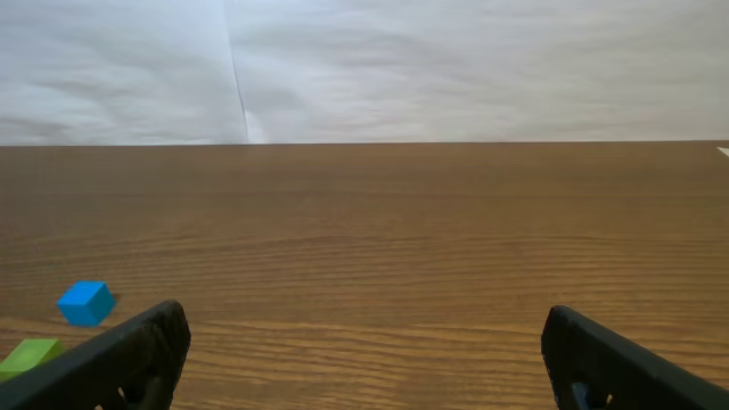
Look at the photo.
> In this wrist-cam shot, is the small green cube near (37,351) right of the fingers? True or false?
False
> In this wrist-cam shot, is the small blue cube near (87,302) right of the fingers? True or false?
False
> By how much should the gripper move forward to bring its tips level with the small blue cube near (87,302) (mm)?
158 mm forward.
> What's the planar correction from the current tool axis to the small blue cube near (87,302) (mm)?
Move the gripper 234 mm left and 142 mm down.
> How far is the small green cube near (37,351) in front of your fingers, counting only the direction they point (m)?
0.107 m or so.
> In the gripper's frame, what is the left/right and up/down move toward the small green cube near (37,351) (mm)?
Move 235 mm left and 141 mm down.
